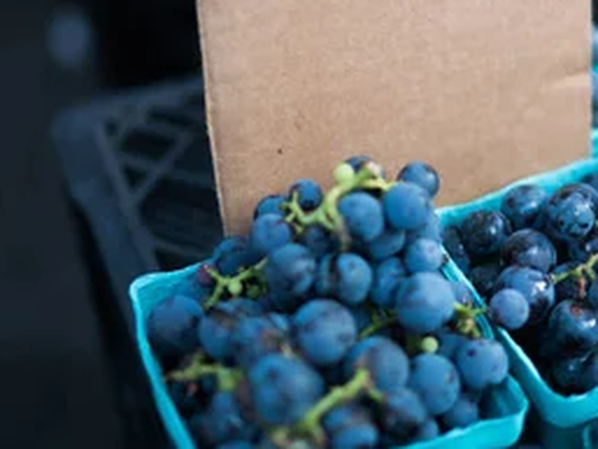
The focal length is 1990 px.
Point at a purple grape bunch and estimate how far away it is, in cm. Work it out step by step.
Position in the image: (324, 336)
Edges: (189, 424), (445, 252)
Apparent span = sqrt((445 - 189)^2 + (424 - 252)^2) = 308 px
Real span ≈ 9.8 cm
Distance from the camera = focal length * real span / apparent span = 1990 * 9.8 / 308 = 63.3 cm
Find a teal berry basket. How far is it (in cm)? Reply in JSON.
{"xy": [543, 398], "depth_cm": 65.5}
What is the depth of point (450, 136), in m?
0.75
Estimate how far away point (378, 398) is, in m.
0.61
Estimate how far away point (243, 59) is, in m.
0.69
